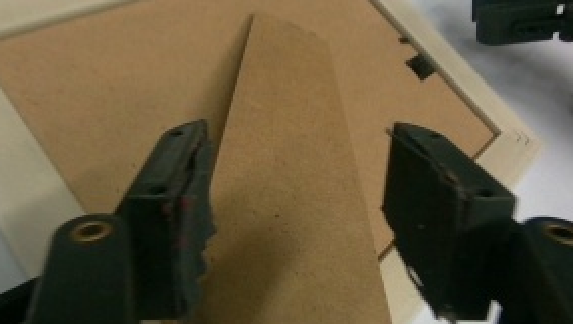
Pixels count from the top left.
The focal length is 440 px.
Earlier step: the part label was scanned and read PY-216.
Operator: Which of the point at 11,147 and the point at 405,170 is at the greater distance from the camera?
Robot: The point at 11,147.
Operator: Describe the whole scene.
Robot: A long brown piece that looks like fiberboard lies across a brown panel bordered by pale wooden strips. Dark, worn gripper fingers reach in from the left and right, and a pale surface shows beyond the frame. Another black object is partly visible in the top right corner.
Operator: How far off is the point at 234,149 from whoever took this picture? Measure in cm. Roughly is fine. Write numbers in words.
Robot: Fifteen centimetres.
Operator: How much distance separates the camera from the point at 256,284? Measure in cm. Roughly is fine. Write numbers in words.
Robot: Eleven centimetres.
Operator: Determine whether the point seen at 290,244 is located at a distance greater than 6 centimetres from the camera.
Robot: Yep.
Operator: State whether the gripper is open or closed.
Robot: The gripper is open, with a wide gap between its fingers.
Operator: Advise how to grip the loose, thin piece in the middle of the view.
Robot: Close the jaws gently on its two long edges, keeping it flat so it doesn't bend or snap.
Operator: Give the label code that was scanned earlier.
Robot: PY-216
